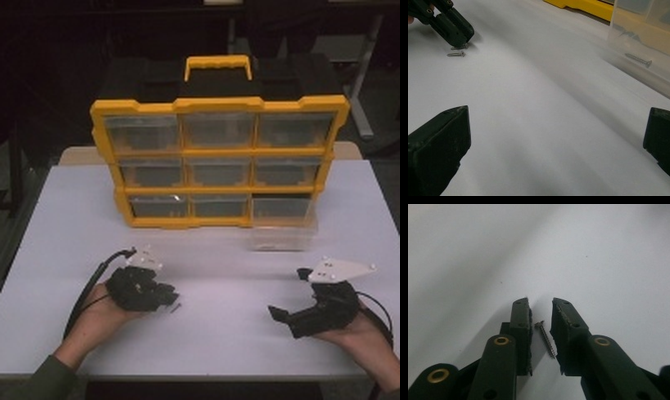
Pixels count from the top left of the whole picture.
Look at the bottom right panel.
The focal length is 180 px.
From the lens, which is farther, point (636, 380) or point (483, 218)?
point (483, 218)

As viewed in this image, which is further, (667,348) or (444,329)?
(667,348)

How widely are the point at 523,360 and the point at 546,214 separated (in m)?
0.139

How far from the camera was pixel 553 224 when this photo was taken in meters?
0.160

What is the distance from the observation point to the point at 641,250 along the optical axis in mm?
168

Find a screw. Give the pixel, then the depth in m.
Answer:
[546, 339], 0.117 m

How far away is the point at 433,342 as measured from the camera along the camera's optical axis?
10.4cm

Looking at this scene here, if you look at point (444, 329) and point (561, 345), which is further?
point (444, 329)

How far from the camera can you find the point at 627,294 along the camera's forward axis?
14.5 centimetres

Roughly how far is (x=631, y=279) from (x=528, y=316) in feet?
0.357

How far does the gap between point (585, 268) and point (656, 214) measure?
113 mm

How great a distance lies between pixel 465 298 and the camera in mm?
119

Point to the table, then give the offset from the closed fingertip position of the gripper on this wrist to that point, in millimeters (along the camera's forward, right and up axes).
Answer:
(433, 265), offset (9, -77, 34)

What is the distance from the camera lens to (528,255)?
14.2 cm

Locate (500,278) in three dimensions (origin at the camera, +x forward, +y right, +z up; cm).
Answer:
(13.0, -2.8, 1.7)

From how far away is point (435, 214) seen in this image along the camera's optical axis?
141 millimetres

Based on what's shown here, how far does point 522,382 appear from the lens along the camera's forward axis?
0.105m

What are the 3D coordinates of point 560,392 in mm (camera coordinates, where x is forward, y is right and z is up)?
(108, 13, -54)

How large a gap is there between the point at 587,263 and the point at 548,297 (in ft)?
0.154
